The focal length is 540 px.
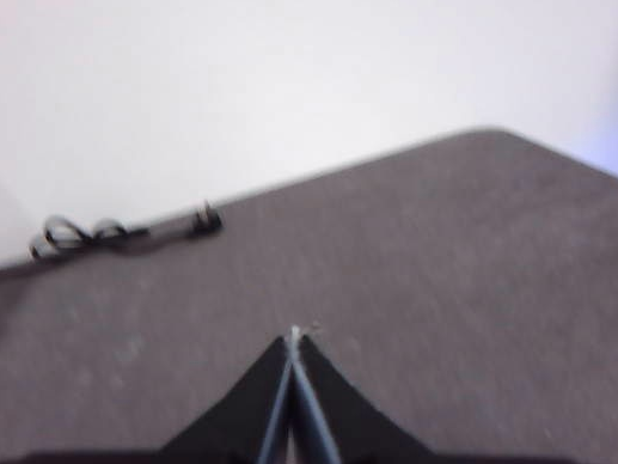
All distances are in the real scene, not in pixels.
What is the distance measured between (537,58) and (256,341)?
615 millimetres

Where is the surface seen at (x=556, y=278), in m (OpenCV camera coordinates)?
(0.202, 0.038, 0.447)

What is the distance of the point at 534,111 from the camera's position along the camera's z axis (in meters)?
0.837

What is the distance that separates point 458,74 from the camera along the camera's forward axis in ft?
2.589

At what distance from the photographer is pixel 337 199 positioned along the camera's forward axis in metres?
0.703

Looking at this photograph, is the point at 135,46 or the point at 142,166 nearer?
the point at 135,46

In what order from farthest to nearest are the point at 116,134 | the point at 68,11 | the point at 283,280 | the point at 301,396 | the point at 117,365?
the point at 116,134 > the point at 68,11 > the point at 283,280 > the point at 117,365 > the point at 301,396

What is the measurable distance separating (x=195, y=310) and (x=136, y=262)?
0.175m

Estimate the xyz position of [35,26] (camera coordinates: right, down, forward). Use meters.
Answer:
(-0.328, -0.246, 0.647)

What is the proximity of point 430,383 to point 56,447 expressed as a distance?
276mm

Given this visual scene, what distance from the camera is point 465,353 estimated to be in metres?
0.390

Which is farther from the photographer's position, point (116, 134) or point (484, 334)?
point (116, 134)

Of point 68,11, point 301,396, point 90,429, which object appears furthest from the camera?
point 68,11

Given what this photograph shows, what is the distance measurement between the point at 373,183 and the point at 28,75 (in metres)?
0.456

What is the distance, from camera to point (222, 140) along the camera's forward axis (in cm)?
75.4

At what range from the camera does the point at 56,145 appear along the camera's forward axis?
0.706 metres

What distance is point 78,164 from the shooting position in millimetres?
721

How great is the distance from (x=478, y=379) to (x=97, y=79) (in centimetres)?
58.0

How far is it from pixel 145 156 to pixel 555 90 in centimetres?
61.0

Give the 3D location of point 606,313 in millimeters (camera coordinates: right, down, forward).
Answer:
(214, 59, 396)

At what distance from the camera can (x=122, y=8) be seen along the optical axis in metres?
0.661

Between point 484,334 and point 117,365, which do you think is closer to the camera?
point 484,334

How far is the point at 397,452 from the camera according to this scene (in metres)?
0.079
